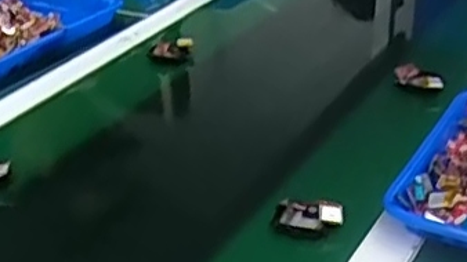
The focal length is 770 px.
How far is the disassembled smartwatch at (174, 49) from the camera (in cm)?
94.2
